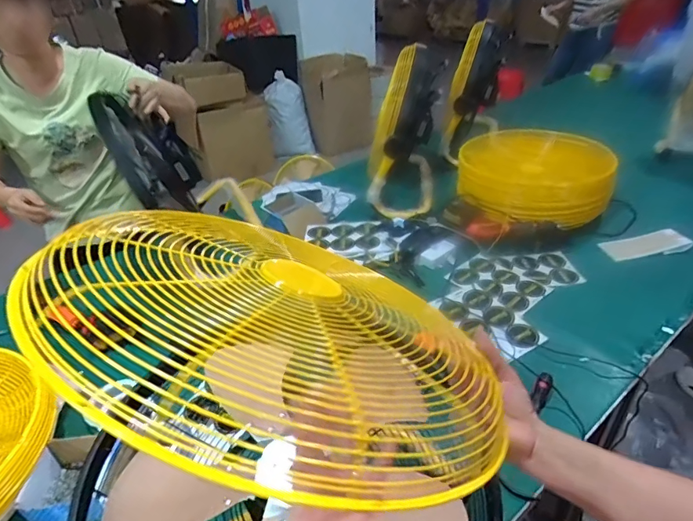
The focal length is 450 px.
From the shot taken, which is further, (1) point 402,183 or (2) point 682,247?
(1) point 402,183

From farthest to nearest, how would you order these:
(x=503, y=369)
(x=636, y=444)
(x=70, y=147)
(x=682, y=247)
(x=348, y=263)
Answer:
(x=636, y=444) > (x=70, y=147) > (x=682, y=247) > (x=348, y=263) > (x=503, y=369)

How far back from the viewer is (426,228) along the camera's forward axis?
121.1 centimetres

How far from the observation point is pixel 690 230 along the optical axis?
4.151ft

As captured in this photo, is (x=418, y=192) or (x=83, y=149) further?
(x=418, y=192)

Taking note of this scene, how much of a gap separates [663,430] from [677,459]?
0.299ft

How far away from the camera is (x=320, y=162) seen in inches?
103.62

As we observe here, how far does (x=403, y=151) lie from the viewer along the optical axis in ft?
4.761

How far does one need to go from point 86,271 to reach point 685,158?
1.540 meters

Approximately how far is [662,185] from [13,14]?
5.646ft

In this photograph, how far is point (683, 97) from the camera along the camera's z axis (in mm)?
1359

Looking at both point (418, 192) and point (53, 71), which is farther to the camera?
point (418, 192)

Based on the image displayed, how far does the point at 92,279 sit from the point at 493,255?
39.26 inches

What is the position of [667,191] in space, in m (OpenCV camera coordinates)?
(0.905, -0.196, 1.255)

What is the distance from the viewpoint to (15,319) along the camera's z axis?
329 millimetres

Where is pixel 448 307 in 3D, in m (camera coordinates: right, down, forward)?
(0.236, 0.110, 1.029)

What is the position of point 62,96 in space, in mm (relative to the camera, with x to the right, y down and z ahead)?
(-725, -419, 1135)

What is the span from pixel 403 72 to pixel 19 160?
108.2 cm

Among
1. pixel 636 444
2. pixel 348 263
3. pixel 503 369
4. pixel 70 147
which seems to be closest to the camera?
pixel 503 369

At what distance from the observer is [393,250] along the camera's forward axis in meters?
1.182

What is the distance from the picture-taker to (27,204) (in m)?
1.024

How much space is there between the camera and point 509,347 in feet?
3.012

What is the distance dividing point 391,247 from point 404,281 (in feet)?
0.322
